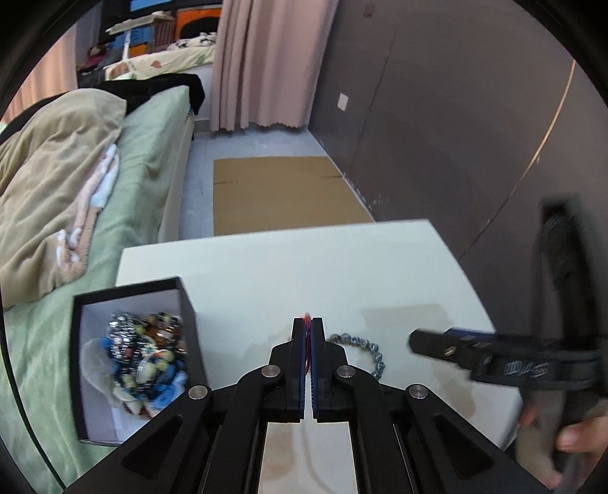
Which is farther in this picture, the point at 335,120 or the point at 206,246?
the point at 335,120

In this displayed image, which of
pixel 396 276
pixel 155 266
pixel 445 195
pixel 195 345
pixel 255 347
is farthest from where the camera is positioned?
pixel 445 195

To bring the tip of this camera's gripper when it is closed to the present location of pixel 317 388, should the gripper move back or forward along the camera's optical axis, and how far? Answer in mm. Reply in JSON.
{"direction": "back", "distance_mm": 58}

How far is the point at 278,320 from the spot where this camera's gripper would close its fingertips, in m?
0.085

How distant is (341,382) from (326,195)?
1.071 metres

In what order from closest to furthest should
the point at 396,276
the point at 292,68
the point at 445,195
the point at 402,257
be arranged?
the point at 396,276, the point at 402,257, the point at 445,195, the point at 292,68

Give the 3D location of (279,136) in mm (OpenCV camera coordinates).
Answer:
(-175, -864, 1411)

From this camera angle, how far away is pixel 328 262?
0.858 feet

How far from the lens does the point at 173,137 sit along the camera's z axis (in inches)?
23.09

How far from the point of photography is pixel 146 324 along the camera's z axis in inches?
6.06

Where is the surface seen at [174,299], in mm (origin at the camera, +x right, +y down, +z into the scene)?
(-103, 28, 163)

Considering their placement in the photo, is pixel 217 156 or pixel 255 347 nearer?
pixel 255 347

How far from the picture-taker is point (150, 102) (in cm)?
58.3

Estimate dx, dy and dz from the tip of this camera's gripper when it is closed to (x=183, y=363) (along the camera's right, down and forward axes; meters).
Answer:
(-0.086, 0.036, 0.008)

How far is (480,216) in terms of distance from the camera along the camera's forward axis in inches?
20.53

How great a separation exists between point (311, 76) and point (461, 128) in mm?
1099

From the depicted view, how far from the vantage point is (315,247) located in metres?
0.271

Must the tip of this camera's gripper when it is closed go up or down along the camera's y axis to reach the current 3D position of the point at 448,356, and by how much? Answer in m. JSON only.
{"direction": "down", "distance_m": 0.021}

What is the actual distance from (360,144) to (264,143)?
2.079 ft

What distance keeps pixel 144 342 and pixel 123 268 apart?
0.110 m

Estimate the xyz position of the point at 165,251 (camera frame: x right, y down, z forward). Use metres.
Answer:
(-0.157, -0.014, 0.228)

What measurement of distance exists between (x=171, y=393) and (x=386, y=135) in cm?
103.7

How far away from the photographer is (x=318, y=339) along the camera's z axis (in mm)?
101

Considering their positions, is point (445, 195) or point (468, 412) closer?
point (468, 412)

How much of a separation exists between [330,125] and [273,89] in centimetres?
44.8

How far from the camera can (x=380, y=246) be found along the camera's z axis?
0.290 m

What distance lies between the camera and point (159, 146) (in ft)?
1.451
